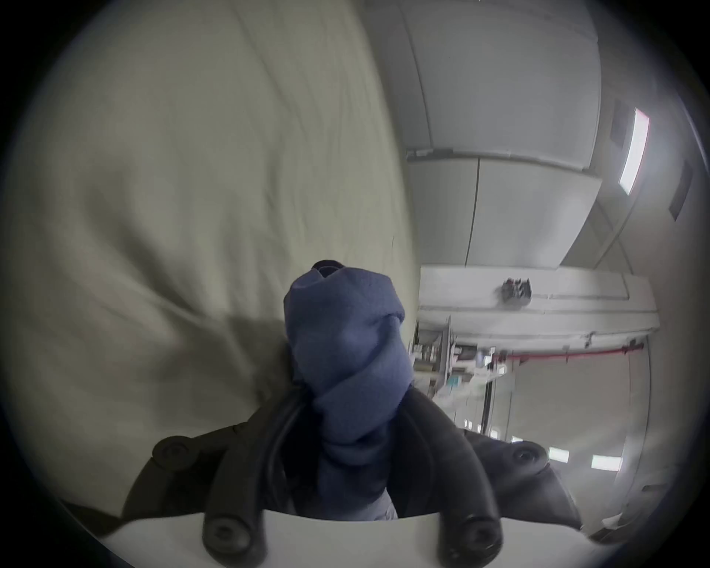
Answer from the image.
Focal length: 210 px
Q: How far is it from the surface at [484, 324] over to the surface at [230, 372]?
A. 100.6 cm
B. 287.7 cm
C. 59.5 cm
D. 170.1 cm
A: B.
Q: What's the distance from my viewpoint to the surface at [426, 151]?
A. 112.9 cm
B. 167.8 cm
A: A.
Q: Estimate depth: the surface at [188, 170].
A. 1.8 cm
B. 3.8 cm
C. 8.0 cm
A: C.
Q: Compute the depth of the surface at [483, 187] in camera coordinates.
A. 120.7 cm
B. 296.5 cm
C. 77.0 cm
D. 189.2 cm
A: A.
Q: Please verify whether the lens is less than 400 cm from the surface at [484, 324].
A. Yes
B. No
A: A.
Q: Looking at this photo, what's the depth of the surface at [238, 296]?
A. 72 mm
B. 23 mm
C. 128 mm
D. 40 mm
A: C.
